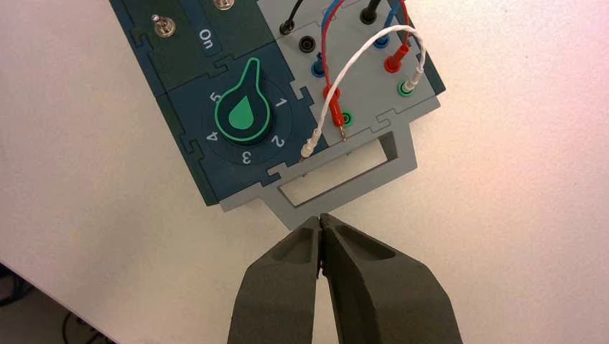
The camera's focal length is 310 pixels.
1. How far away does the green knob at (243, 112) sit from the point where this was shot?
Roughly 22.7 cm.
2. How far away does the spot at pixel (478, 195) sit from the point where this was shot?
Roughly 33.3 cm.
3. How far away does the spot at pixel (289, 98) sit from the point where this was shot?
Roughly 24.8 cm.
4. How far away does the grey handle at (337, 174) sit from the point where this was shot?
Roughly 33.2 cm.
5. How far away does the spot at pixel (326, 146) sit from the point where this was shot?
Roughly 24.6 cm.
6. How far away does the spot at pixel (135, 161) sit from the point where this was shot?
Roughly 33.0 cm.
